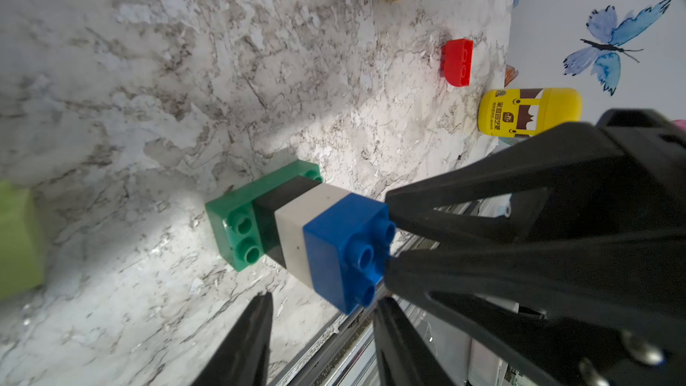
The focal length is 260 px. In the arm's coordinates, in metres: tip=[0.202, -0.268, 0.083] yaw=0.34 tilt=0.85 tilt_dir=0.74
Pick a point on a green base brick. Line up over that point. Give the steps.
Green base brick: pixel (235, 212)
Going straight down, the gripper lands at: (252, 257)
Error right in the image ≈ -0.007 m
Error up in the image ≈ 0.024 m
Image right, in the arm's axes = (cos(yaw), sin(yaw)) = (cos(0.34), sin(0.34)) = (0.943, 0.333)
Image up, in the arm's axes = (-sin(yaw), cos(yaw)) = (-0.333, 0.943)
Move = error right * image right + error up * image up = -0.007 * (0.943, 0.333) + 0.024 * (-0.333, 0.943) = (-0.015, 0.020) m
Goal = tip + move = (0.202, -0.268) + (-0.015, 0.020) = (0.187, -0.248) m
Distance to move = sqrt((-0.015)^2 + 0.020^2) = 0.025 m
Lined up before moving (within 0.02 m)? 0.025 >= 0.02, so no
